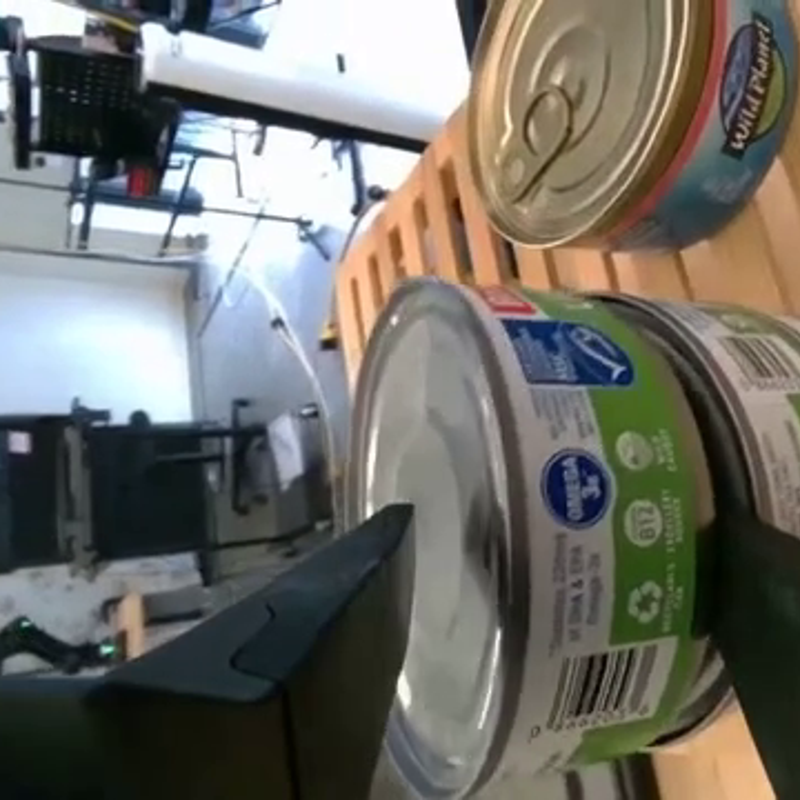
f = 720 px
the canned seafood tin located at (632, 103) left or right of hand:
right
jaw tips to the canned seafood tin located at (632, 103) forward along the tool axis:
8.0 centimetres
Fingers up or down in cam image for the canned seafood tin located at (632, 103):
up
